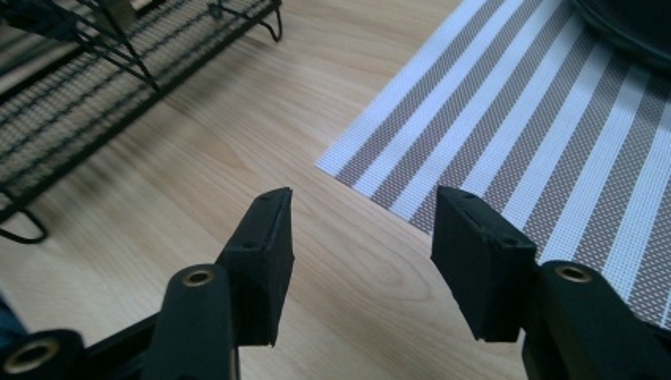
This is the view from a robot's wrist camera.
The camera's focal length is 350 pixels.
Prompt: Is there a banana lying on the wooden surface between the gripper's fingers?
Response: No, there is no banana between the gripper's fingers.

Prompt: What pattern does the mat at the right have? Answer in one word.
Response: Stripes

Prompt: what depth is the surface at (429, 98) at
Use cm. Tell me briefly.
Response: Estimated at 20.6 centimeters.

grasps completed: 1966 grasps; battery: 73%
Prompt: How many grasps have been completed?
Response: 1966 grasps have been completed.

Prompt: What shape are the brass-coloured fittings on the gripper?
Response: The brass-coloured fittings are round, like small rings.

